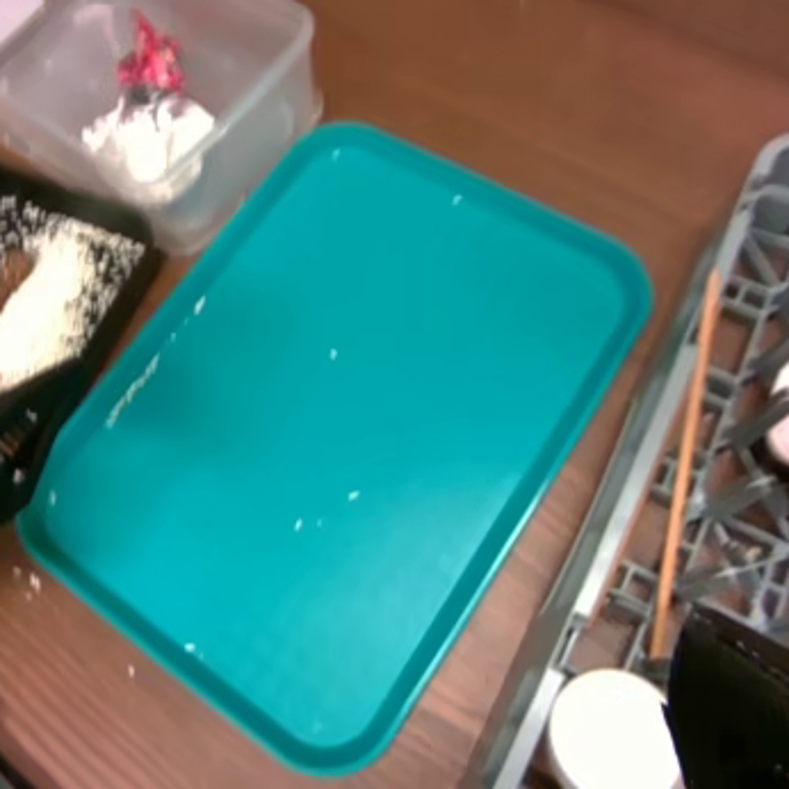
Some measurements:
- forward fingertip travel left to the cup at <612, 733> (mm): 164
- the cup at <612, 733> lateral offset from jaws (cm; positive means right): +13.3
